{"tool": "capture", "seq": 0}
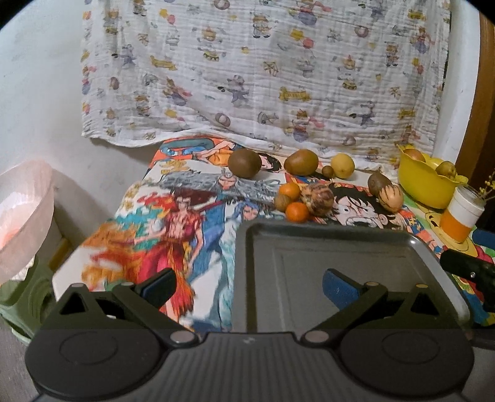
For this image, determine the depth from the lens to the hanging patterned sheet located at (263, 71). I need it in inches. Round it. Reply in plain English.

It's about 17 inches away.

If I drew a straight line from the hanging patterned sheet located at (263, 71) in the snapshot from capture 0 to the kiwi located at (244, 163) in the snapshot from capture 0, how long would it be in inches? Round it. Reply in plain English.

Close to 9 inches.

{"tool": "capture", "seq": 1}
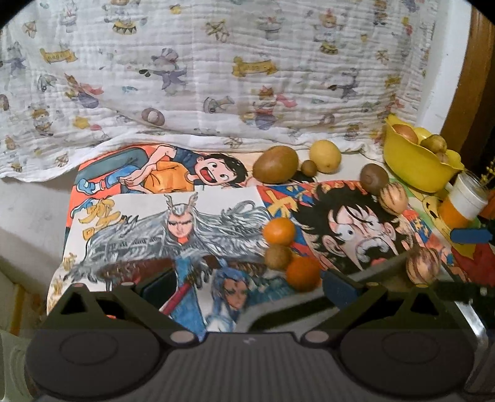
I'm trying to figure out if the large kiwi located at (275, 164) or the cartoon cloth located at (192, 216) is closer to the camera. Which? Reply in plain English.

It looks like the cartoon cloth is nearer.

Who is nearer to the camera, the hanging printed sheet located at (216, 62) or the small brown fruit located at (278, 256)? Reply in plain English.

The closer one is the small brown fruit.

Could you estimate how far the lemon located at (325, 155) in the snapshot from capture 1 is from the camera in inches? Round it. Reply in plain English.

The lemon located at (325, 155) in the snapshot from capture 1 sits about 14 inches away.

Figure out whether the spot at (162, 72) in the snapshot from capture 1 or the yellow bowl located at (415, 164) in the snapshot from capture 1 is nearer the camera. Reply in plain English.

the spot at (162, 72) in the snapshot from capture 1

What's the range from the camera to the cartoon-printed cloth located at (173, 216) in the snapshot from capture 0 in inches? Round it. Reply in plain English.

It's roughly 11 inches from the lens.

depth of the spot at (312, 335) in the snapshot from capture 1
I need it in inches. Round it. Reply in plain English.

Depth: 2 inches.

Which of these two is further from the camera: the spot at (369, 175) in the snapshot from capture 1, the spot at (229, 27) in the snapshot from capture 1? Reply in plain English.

It's the spot at (369, 175) in the snapshot from capture 1.

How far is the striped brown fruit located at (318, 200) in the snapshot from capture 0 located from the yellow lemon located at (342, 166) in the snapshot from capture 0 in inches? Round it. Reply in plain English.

About 8 inches, straight-line.

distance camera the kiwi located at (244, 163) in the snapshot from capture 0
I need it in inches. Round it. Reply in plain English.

Estimated at 16 inches.

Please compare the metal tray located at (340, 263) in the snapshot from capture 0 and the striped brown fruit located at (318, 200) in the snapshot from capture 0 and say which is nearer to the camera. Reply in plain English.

the metal tray

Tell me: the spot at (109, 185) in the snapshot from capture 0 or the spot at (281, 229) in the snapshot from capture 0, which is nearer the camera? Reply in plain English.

The spot at (281, 229) in the snapshot from capture 0 is closer to the camera.

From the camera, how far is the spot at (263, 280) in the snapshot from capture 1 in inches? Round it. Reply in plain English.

Roughly 9 inches.

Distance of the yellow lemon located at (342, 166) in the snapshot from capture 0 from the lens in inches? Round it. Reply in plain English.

It's roughly 18 inches from the lens.

